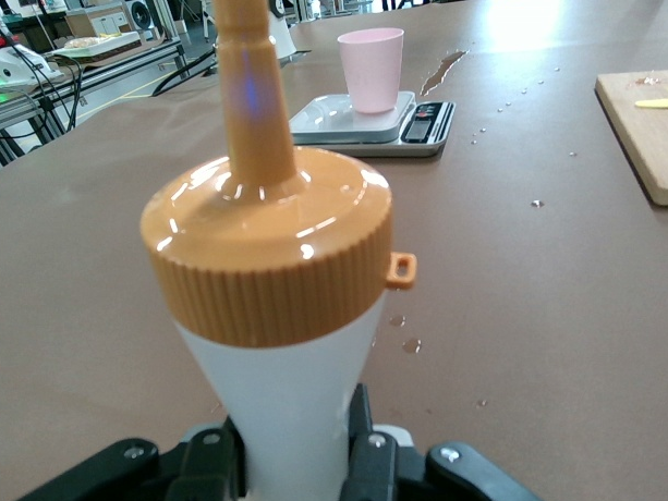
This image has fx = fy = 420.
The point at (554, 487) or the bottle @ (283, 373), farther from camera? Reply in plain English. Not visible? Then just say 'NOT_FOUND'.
The point at (554, 487), it's more distant.

